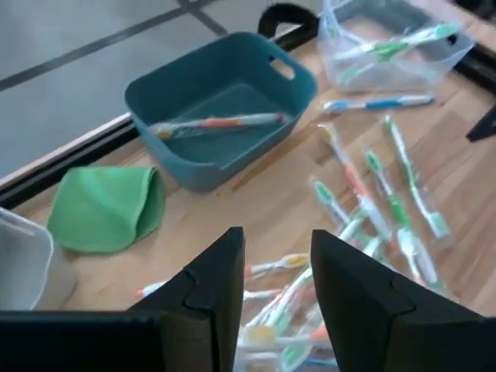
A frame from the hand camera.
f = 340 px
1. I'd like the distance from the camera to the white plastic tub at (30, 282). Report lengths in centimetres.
Around 31.7 centimetres.
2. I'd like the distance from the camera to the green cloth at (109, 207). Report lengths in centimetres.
Around 35.5 centimetres.
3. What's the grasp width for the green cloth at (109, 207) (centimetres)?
Maybe 11.4 centimetres.
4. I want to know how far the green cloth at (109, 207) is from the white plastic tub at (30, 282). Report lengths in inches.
Somewhere around 3.9 inches.
